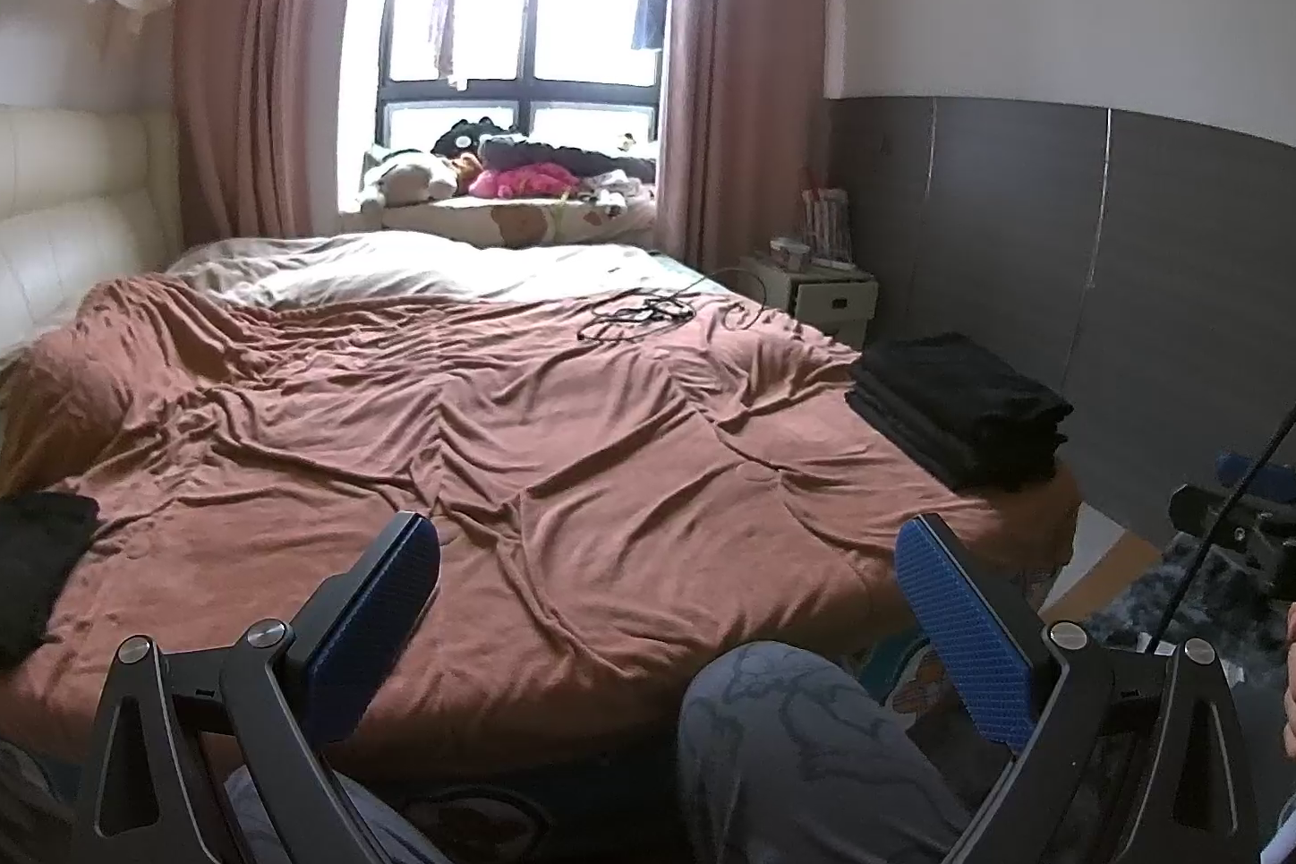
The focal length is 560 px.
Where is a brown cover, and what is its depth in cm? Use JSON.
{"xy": [660, 501], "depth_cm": 59.0}
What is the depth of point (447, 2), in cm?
196.9
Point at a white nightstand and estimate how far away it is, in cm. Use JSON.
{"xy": [829, 300], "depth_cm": 191.8}
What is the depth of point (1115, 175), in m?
1.11
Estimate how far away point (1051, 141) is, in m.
1.28
